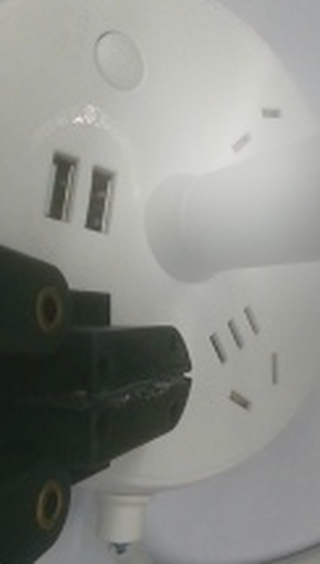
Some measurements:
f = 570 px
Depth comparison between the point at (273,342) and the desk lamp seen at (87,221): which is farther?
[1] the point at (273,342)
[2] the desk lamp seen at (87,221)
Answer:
[1]
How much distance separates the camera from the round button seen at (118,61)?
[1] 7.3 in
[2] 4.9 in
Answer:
[2]
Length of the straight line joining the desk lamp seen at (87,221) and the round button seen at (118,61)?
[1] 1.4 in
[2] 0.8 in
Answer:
[1]
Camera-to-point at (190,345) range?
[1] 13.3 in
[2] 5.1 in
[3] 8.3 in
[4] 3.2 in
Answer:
[2]
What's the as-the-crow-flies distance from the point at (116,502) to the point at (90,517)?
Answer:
1.1 in
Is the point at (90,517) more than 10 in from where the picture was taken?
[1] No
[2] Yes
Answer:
[1]
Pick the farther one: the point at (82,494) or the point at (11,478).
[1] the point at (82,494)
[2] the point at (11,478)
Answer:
[1]
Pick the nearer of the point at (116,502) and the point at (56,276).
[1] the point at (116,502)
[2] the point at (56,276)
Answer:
[2]
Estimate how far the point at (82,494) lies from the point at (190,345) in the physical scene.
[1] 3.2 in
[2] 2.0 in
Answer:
[2]
